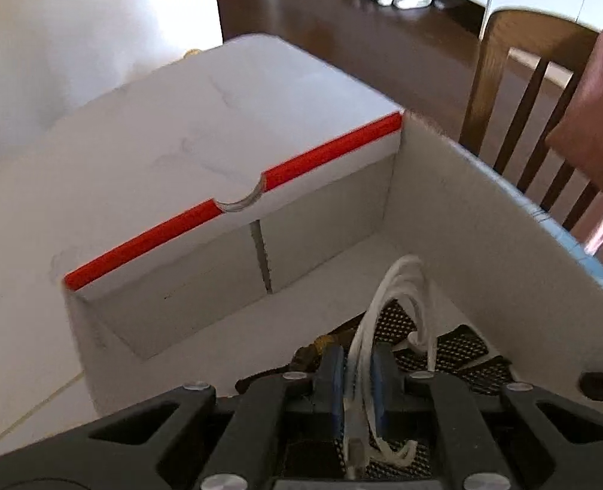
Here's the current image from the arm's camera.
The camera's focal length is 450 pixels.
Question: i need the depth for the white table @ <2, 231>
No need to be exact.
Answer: 357 mm

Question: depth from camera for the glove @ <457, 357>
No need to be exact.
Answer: 261 mm

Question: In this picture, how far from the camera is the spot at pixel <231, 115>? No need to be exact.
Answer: 420 mm

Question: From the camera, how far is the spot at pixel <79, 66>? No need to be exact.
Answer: 1026 mm

